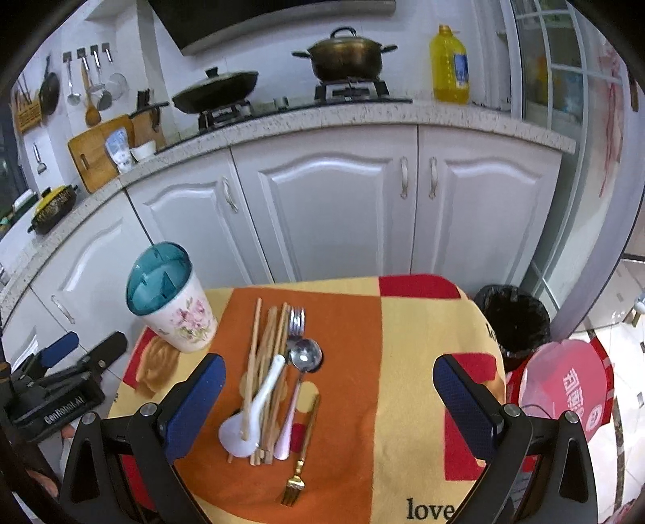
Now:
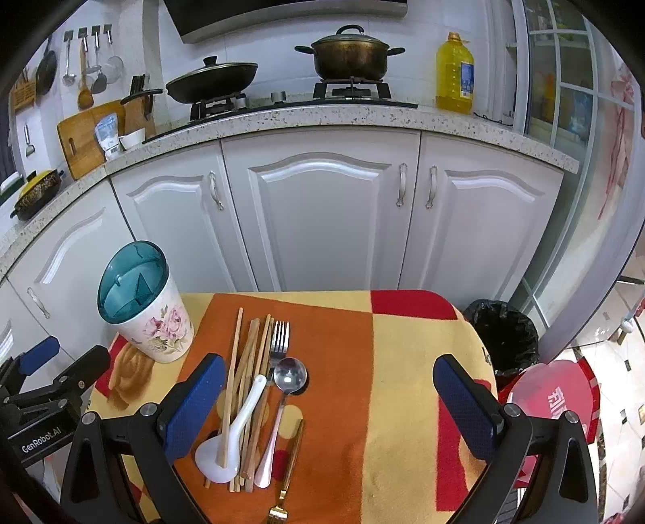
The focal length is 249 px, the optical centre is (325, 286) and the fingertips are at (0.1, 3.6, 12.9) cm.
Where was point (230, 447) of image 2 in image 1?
[252, 423]
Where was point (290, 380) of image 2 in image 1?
[306, 358]
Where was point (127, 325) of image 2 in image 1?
[155, 316]
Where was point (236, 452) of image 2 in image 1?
[257, 427]
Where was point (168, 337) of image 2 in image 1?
[193, 326]
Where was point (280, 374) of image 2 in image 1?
[297, 353]
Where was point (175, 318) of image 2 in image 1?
[199, 309]
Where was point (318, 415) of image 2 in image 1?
[332, 390]
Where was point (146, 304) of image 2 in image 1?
[171, 296]
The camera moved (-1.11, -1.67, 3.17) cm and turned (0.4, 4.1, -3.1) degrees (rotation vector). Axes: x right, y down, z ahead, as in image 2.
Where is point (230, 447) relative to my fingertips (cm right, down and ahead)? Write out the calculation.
Match in image 1: (252, 423)
Lens distortion: too large to triangulate
Estimated depth ≈ 20.9 cm
Right of the camera ≈ -10.0 cm
Down from the camera ≈ 17.0 cm
Offset = (right, down, depth) - fingertips = (-10.0, 17.0, 20.9) - (0.1, 3.6, 12.9) = (-10.1, 13.4, 8.0) cm
Between the fingers? no
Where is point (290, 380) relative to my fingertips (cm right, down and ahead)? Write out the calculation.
Match in image 1: (306, 358)
Lens distortion: too large to triangulate
Estimated depth ≈ 27.0 cm
Right of the camera ≈ -3.9 cm
Down from the camera ≈ 10.8 cm
Offset = (right, down, depth) - fingertips = (-3.9, 10.8, 27.0) - (0.1, 3.6, 12.9) = (-4.0, 7.2, 14.1) cm
Between the fingers? no
